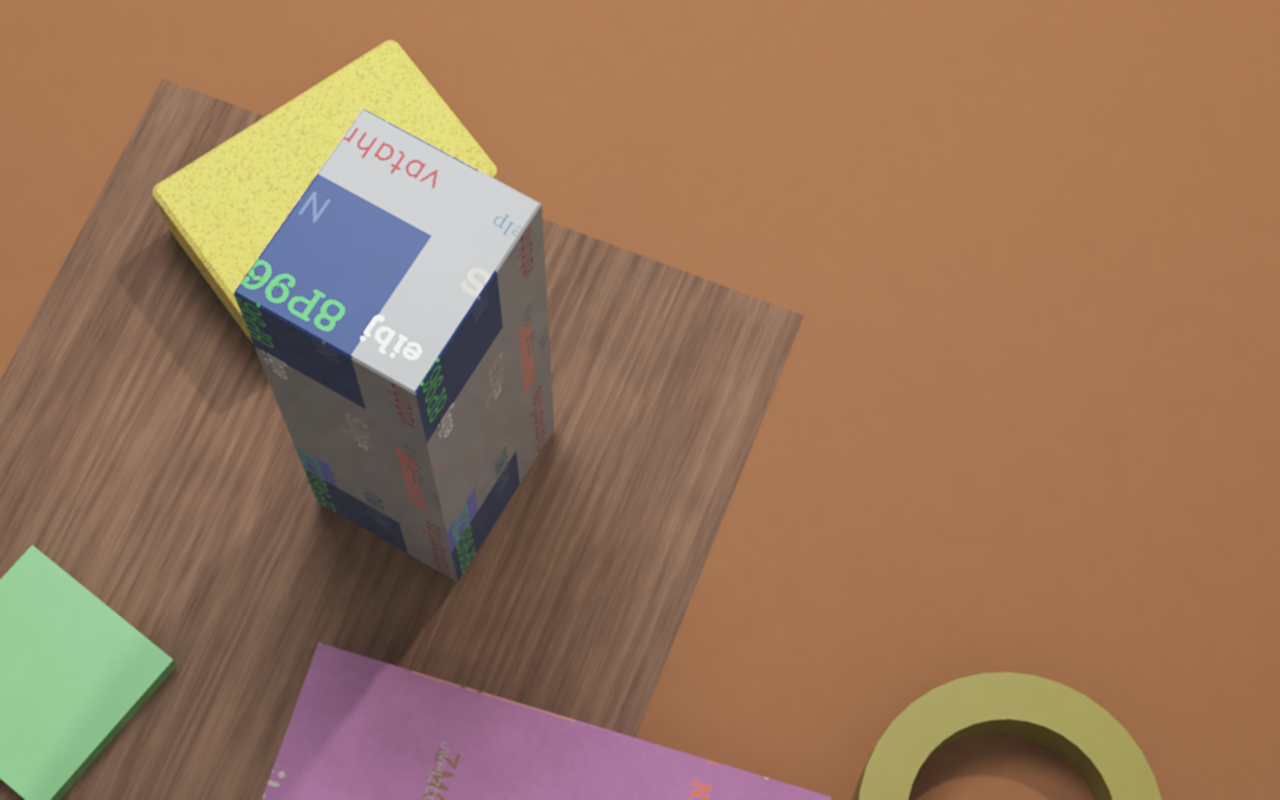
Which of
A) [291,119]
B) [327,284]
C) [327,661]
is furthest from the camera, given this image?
[291,119]

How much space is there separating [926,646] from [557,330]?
0.628 feet

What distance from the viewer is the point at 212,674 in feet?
2.672

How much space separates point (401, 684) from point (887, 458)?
0.685 ft

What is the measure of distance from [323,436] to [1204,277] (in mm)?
370

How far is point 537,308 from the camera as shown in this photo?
72.1 cm

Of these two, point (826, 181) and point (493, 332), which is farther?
point (826, 181)

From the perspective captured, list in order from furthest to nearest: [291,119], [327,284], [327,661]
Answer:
[291,119], [327,661], [327,284]

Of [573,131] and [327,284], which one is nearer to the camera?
[327,284]

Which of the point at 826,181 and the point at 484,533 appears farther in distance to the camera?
the point at 826,181

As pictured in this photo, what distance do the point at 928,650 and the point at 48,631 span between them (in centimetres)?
33.1

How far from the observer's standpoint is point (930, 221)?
34.85 inches

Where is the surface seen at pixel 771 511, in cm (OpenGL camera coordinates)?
(5.1, -4.3, -84.1)

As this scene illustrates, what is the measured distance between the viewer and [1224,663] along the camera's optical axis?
823mm

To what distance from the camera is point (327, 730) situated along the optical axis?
79.1cm

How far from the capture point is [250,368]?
857 mm

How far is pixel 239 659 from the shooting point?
81.7 cm

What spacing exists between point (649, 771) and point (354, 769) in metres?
0.107

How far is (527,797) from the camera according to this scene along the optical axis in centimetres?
78.4

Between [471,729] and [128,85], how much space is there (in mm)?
312

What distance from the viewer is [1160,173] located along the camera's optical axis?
0.895m

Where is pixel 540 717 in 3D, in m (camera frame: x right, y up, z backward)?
(-0.036, -0.116, -0.794)

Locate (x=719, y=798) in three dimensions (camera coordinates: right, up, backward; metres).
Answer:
(0.029, -0.144, -0.785)
